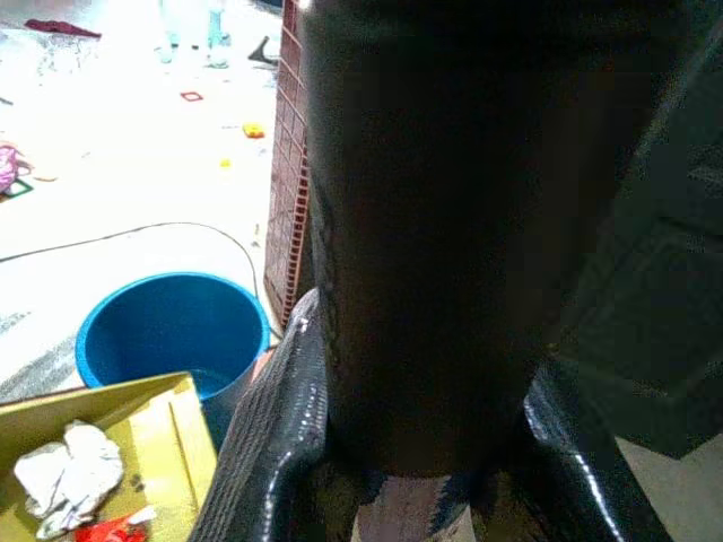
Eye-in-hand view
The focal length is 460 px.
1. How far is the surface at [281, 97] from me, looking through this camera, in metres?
0.782 m
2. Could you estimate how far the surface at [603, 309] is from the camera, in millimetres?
817 mm
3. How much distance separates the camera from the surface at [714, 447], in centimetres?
103.4 cm
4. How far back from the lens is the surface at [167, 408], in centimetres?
51.1 cm
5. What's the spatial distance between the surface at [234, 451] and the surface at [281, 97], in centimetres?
79.6 cm
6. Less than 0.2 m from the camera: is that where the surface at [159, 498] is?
no
